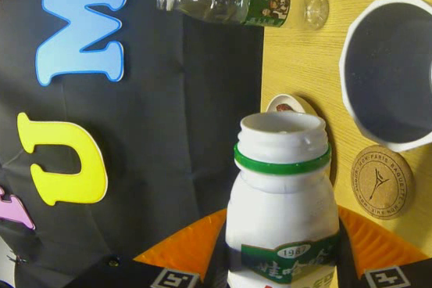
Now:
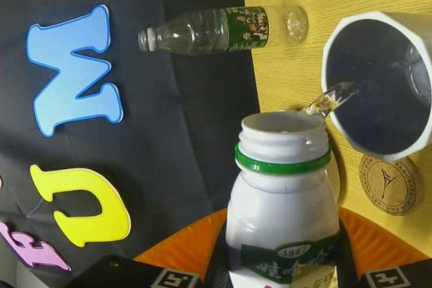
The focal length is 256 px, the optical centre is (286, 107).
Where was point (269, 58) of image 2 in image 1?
[282, 41]
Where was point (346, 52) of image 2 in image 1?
[371, 37]
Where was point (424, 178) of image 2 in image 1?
[417, 184]
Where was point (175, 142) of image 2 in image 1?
[169, 111]
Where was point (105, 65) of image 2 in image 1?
[116, 23]
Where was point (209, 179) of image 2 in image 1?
[196, 153]
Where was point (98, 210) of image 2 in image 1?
[76, 169]
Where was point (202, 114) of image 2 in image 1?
[202, 88]
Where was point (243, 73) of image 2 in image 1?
[251, 52]
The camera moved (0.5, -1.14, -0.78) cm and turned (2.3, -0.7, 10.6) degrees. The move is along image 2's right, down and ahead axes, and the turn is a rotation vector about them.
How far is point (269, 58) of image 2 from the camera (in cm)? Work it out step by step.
Match in image 1: (282, 41)
Lens distortion: too large to triangulate
Depth by eye ≈ 48.2 cm
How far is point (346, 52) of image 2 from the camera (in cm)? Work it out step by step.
Match in image 1: (371, 37)
Lens distortion: too large to triangulate
Depth by eye ≈ 13.4 cm
